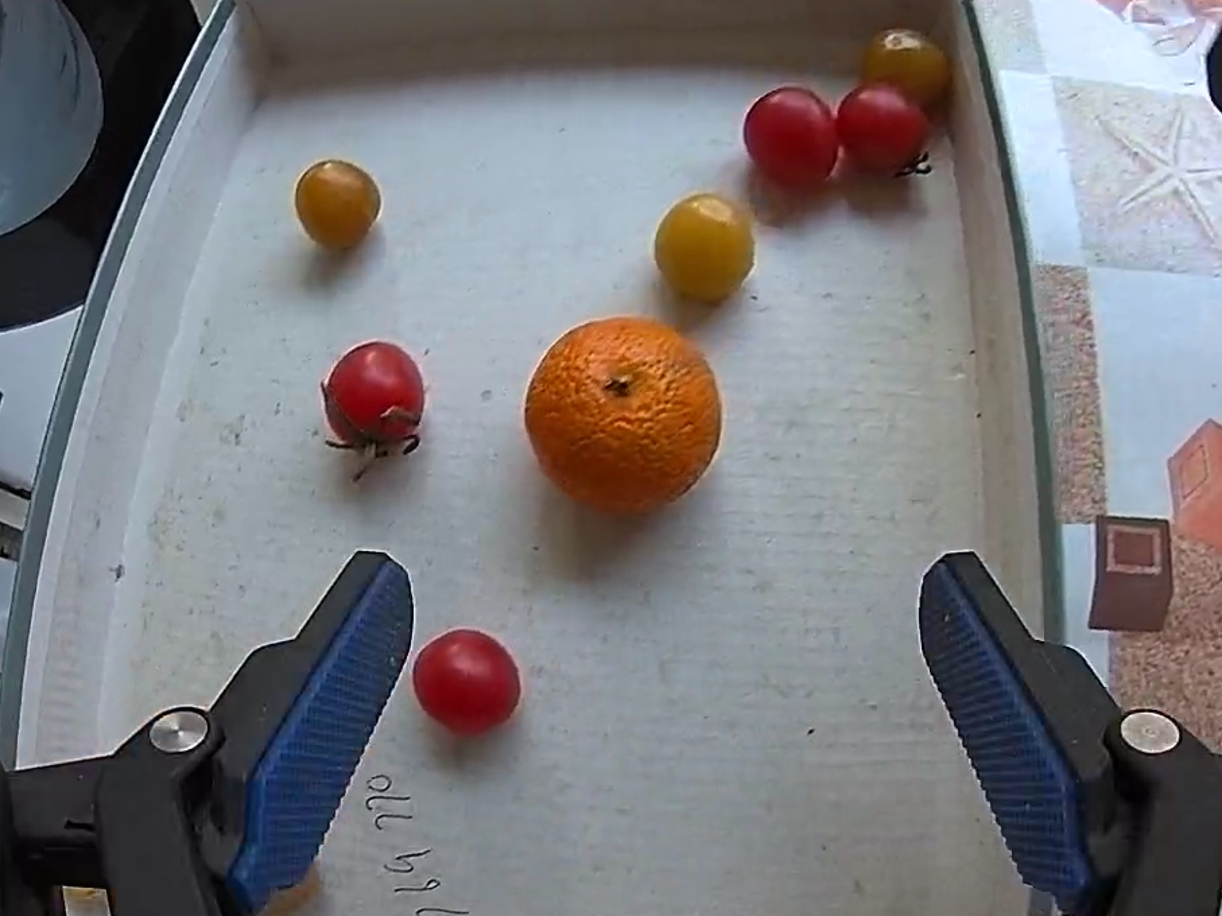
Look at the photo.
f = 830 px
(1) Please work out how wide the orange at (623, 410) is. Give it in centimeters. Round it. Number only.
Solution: 4
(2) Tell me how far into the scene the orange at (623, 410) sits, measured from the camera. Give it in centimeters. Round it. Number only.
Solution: 14
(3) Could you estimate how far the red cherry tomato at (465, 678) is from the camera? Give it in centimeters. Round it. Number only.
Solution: 14
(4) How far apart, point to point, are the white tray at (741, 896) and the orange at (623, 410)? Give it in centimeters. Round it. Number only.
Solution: 10
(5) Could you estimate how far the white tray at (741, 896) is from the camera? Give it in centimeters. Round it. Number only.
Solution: 13
